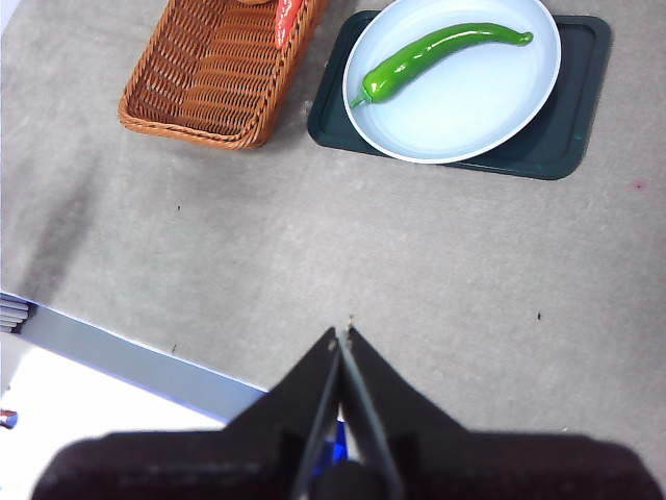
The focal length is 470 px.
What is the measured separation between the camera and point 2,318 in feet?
1.798

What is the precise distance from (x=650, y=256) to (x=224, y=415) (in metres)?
0.388

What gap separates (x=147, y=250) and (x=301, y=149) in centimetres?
20.9

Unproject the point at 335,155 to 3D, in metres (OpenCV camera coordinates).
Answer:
(-0.006, -0.096, 0.482)

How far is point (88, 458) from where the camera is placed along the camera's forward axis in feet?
0.176

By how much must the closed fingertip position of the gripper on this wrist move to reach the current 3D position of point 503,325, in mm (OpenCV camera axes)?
(132, 37, 248)

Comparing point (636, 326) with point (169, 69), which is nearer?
point (636, 326)

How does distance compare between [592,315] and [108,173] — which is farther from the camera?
[108,173]

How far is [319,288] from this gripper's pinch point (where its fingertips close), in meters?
0.313

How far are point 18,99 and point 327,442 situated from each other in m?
0.802

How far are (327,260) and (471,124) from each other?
18.5cm

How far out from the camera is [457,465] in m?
0.054

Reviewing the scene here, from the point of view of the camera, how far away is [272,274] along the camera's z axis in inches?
18.43

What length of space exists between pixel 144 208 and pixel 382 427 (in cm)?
53.1

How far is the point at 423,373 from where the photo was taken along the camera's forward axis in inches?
15.45

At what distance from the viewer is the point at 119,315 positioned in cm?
51.7

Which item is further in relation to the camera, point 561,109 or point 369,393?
point 561,109

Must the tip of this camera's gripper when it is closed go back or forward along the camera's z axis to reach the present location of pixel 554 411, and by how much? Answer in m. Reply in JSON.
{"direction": "forward", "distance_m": 0.219}

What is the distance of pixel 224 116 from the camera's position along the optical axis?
0.536m

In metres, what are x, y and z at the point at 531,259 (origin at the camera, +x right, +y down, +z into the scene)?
(0.157, 0.009, 0.390)

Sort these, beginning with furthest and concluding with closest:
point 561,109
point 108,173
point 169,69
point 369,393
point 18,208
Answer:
point 18,208, point 108,173, point 169,69, point 561,109, point 369,393

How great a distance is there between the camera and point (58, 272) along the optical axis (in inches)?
22.26

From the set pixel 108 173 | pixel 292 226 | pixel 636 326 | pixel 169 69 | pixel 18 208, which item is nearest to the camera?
pixel 636 326

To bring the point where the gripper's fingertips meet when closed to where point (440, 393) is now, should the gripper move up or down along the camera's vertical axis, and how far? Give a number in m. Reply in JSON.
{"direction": "down", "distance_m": 0.092}

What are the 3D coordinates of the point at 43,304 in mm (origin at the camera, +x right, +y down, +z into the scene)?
(-353, 67, 558)

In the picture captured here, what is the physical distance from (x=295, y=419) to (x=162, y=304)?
0.458 m

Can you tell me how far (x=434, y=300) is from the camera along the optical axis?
0.407m
